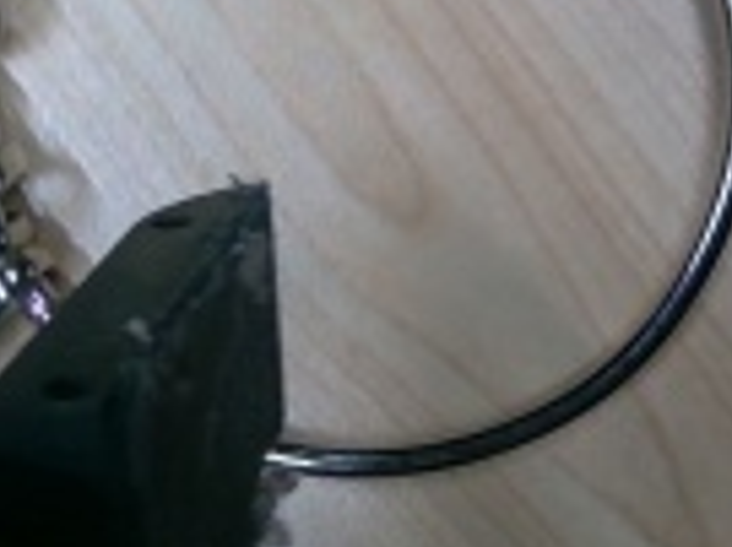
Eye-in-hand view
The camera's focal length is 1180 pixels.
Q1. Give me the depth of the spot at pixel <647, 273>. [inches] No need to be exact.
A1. It's 5 inches away.

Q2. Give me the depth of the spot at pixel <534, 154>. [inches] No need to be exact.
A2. It's 5 inches away.

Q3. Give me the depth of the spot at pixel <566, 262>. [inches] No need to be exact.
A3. It's 5 inches away.

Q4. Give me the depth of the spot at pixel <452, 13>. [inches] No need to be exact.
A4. It's 5 inches away.

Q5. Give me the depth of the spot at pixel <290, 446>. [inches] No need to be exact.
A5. It's 5 inches away.

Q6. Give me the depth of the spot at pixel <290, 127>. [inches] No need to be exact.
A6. It's 5 inches away.

